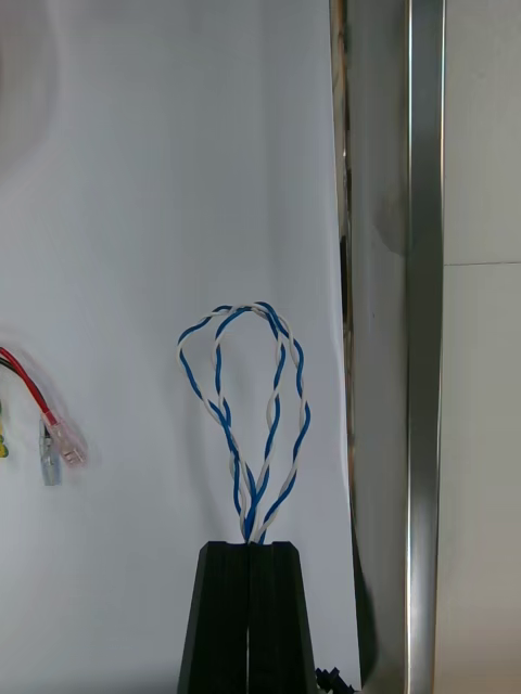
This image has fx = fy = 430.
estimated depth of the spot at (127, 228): 14 centimetres.
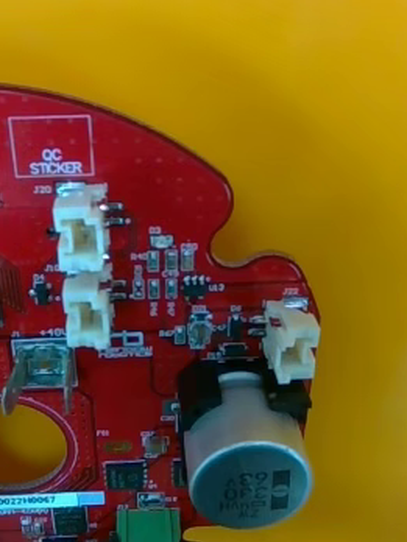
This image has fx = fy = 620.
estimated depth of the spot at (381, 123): 8 centimetres.
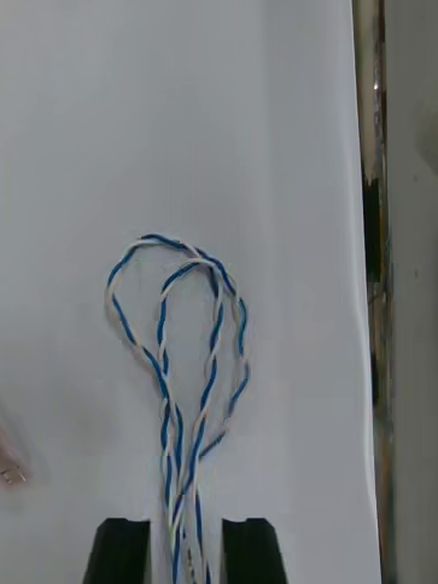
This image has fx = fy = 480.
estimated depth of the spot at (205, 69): 12 centimetres.
